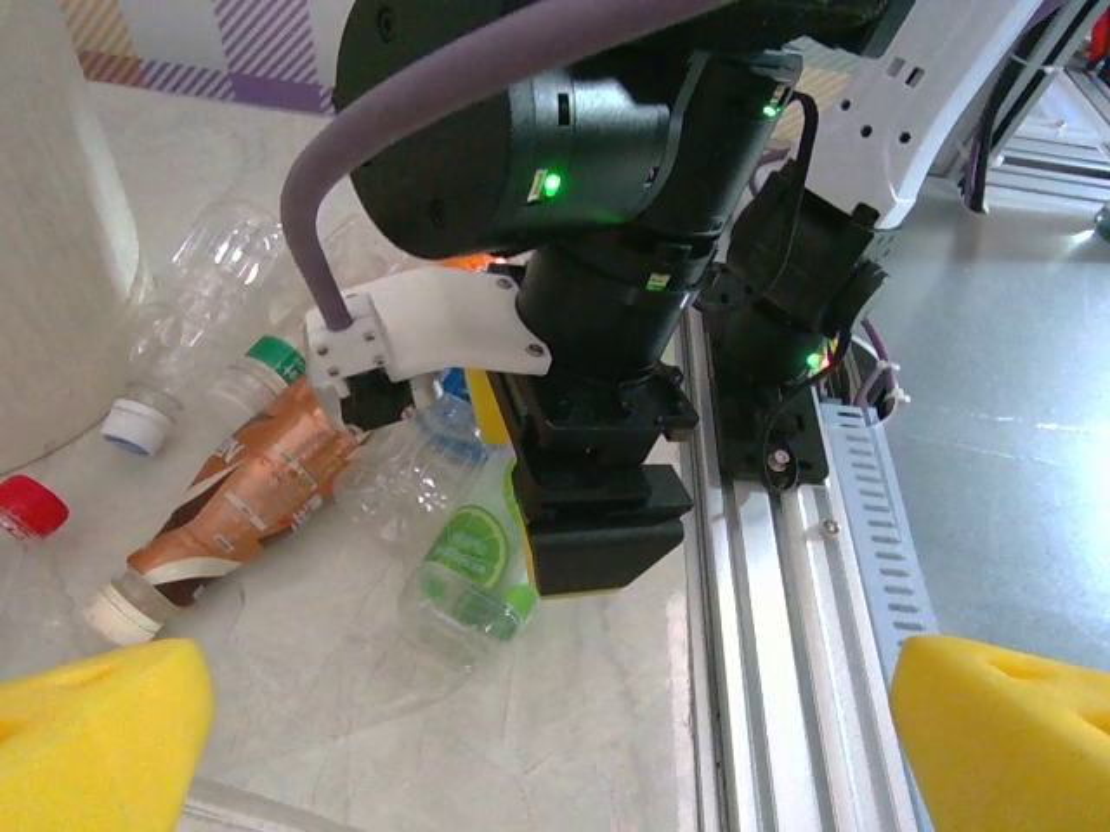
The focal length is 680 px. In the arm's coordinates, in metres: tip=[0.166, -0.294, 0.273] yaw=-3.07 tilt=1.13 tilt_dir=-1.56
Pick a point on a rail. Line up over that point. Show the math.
Rail: pixel (781, 572)
Going straight down, the gripper lands: below the image
Offset right in the image ≈ 0.166 m
Offset up in the image ≈ 0.144 m
Image right, in the arm's axes = (cos(yaw), sin(yaw)) = (cos(-3.07), sin(-3.07)) = (-0.997, -0.072)
Image up, in the arm's axes = (-sin(yaw), cos(yaw)) = (0.072, -0.997)
Move = offset right × image right + offset up × image up = 0.166 × (-0.997, -0.072) + 0.144 × (0.072, -0.997) = (-0.155, -0.156) m
Goal = tip + move = (0.166, -0.294) + (-0.155, -0.156) = (0.011, -0.450) m
Distance to move = √((-0.155)² + (-0.156)²) = 0.220 m
Lined up to begin with (within 0.02 m)? 0.220 ≥ 0.02, so no
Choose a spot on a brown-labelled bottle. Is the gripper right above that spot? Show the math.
Brown-labelled bottle: pixel (233, 503)
Going straight down, the gripper lands: below the image
Offset right in the image ≈ -0.127 m
Offset up in the image ≈ 0.139 m
Image right, in the arm's axes = (cos(yaw), sin(yaw)) = (cos(-3.07), sin(-3.07)) = (-0.997, -0.072)
Image up, in the arm's axes = (-sin(yaw), cos(yaw)) = (0.072, -0.997)
Move = offset right × image right + offset up × image up = -0.127 × (-0.997, -0.072) + 0.139 × (0.072, -0.997) = (0.137, -0.129) m
Goal = tip + move = (0.166, -0.294) + (0.137, -0.129) = (0.303, -0.423) m
Distance to move = √(0.137² + (-0.129)²) = 0.188 m
Lined up (within 0.02 m)? 0.188 ≥ 0.02, so no
